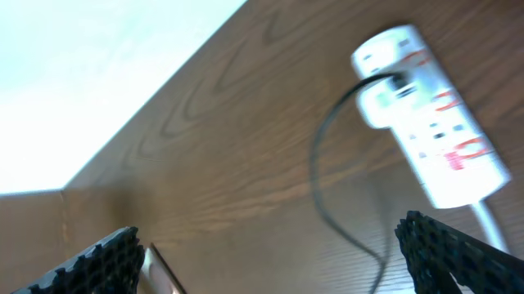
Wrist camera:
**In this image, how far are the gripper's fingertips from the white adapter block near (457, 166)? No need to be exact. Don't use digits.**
ten inches

